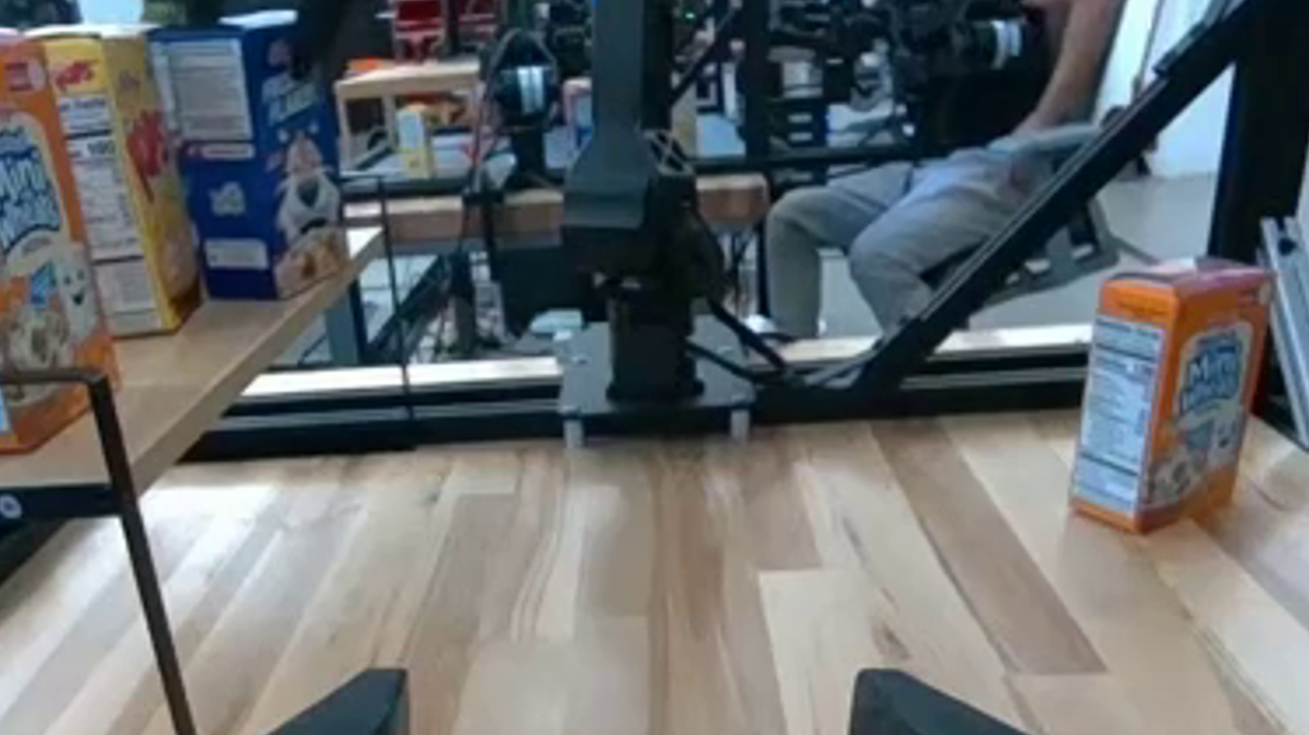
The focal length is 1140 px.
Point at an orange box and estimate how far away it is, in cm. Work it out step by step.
Pixel: (1177, 348)
Edges: (1146, 529), (1191, 263)
Size in the image = sqrt((1191 - 1146)**2 + (529 - 263)**2) = 270 px
Real size ~ 12.8 cm
Distance from the camera = focal length * real size / size in the image = 1140 * 12.8 / 270 = 54.0 cm
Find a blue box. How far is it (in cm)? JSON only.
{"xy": [260, 138], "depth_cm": 51.0}
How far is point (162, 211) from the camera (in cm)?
49.4
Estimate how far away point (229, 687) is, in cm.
50.5
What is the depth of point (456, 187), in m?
1.888
